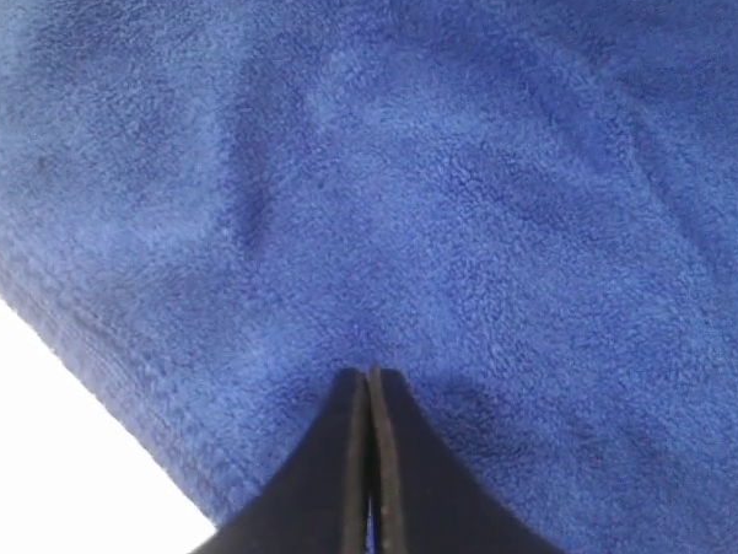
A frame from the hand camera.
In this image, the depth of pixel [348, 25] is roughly 13 cm.
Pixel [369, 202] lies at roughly 13 cm from the camera.
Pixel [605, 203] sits 13 cm from the camera.
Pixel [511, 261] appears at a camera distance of 13 cm.
